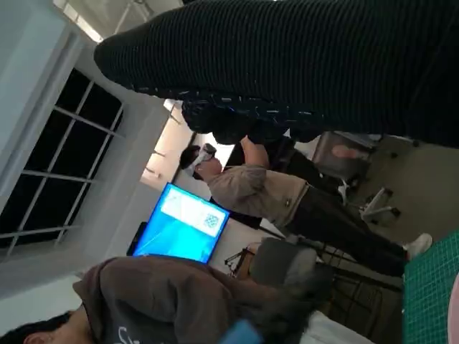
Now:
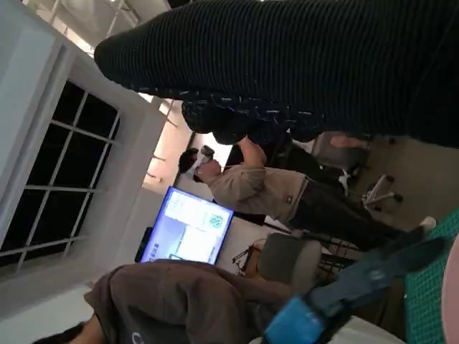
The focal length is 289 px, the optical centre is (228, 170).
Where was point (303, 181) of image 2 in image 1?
[303, 186]
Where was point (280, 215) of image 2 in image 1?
[277, 217]
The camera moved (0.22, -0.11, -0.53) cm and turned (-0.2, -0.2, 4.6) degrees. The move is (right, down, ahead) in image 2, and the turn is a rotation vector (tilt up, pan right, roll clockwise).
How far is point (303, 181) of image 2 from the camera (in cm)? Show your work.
Same point in image 1: (303, 186)
Lens distortion: small
Corrected for the turn = (303, 186) rotated by (0.2, 0.2, -4.6) degrees = (305, 179)
Disparity in x = 305 − 303 = 2 px, too small to triangulate
Depth by eye ≈ 138.8 cm
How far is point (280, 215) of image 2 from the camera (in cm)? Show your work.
Same point in image 1: (277, 217)
Lens distortion: small
Corrected for the turn = (277, 217) rotated by (0.2, 0.2, -4.6) degrees = (282, 212)
Disparity in y = 212 − 215 = -3 px, too small to triangulate
Depth by eye ≈ 140.6 cm
